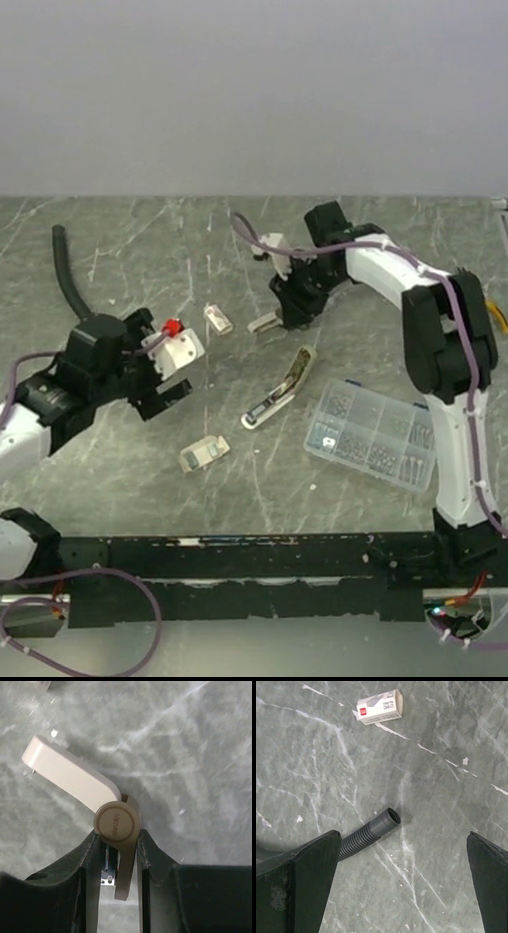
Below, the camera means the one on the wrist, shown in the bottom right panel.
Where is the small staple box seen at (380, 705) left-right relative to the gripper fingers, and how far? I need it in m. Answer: Left by 0.034 metres.
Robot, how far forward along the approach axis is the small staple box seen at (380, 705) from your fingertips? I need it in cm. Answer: About 18.8 centimetres.
